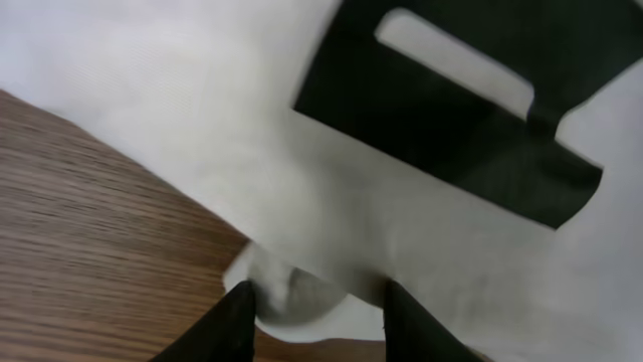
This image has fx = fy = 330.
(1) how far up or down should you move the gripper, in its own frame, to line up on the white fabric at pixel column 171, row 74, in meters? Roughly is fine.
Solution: 0.06 m up
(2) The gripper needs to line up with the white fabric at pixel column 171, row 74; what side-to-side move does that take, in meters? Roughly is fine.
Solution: 0.04 m left
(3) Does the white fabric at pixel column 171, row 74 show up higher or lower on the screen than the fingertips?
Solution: higher
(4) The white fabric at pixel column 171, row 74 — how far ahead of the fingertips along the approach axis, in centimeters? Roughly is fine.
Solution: approx. 2 cm
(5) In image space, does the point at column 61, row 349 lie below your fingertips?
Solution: yes
